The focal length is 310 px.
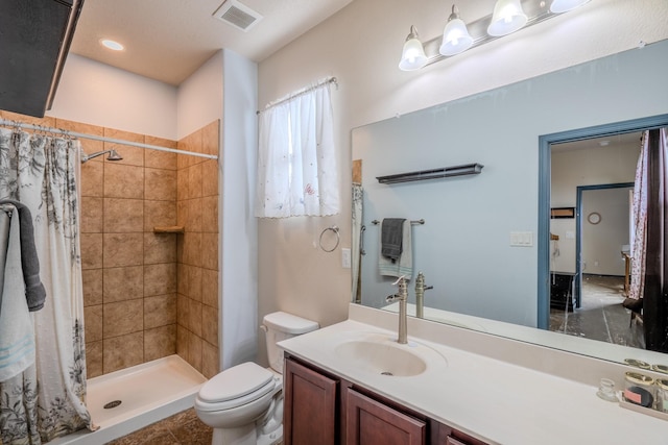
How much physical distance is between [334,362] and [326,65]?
1778 millimetres

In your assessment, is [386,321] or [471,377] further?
[386,321]

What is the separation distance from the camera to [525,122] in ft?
4.13

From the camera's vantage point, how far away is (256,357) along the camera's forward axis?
2557 mm

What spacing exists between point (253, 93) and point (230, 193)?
2.85 feet

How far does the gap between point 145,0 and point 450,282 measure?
2367mm

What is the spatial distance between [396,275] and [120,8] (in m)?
2.35

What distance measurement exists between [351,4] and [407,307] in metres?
1.80

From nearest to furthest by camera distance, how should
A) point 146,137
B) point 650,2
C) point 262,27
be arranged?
point 650,2 < point 262,27 < point 146,137

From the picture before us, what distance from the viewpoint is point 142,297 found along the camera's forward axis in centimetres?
285

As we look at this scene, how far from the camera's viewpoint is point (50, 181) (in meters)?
1.80

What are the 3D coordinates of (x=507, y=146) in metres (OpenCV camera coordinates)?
(0.74, -0.32, 1.30)

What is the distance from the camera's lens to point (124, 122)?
2.76 meters

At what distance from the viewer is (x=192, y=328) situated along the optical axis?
9.05 feet

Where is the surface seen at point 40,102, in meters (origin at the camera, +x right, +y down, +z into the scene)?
(-1.37, -0.56, 1.44)

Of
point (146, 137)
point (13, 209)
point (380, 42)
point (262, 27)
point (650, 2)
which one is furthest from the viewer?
point (146, 137)

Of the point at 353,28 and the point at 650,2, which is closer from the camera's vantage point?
the point at 650,2

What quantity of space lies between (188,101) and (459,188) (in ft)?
8.55

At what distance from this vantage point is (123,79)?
8.98 feet

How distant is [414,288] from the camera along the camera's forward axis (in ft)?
5.14

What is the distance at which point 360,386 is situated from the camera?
3.58 ft

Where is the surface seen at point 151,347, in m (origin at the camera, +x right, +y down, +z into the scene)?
(-1.71, 1.18, 2.89)

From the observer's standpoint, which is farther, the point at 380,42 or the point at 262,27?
the point at 262,27
